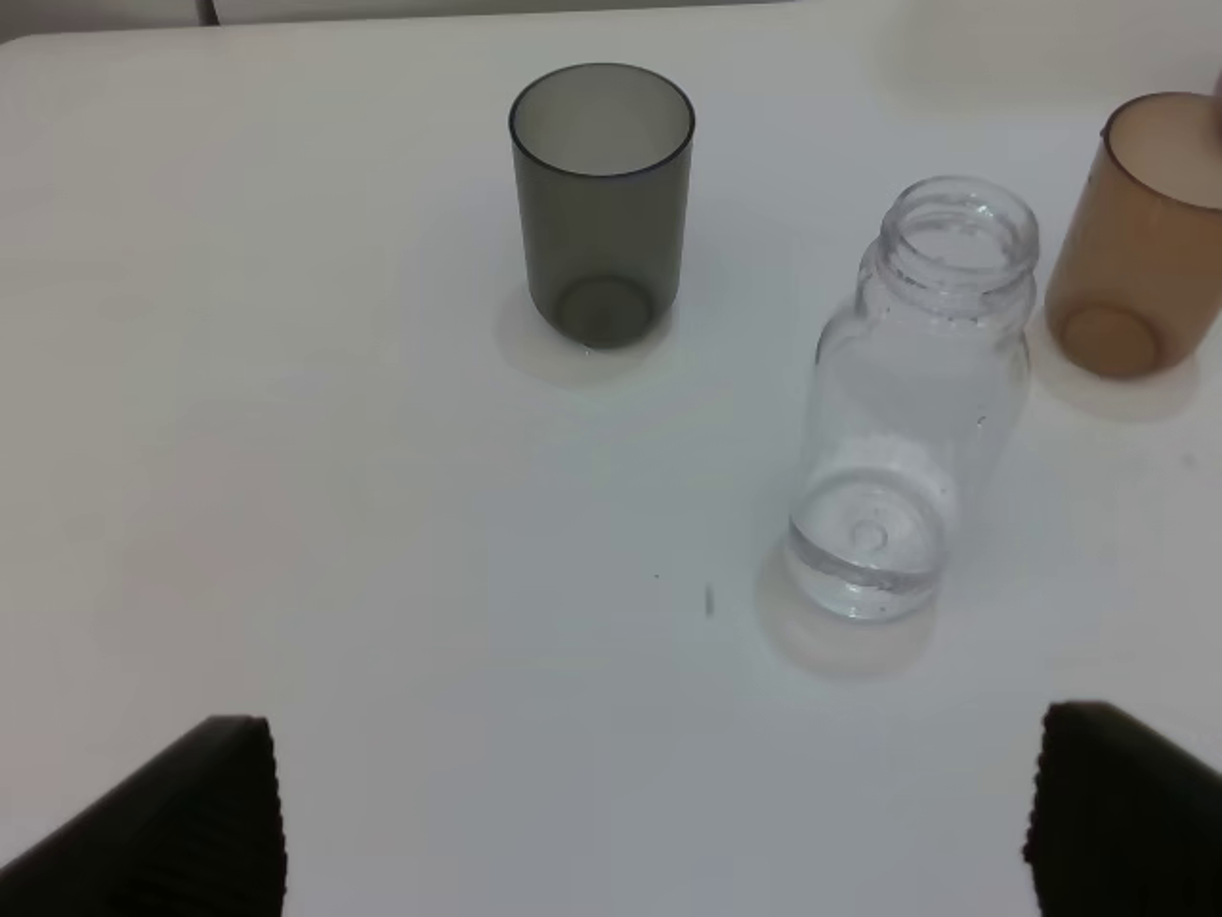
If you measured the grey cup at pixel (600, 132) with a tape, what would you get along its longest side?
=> about 110mm
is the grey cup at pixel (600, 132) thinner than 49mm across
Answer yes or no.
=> no
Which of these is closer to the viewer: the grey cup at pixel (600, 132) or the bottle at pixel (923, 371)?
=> the bottle
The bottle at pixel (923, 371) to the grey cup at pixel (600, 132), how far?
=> about 196mm
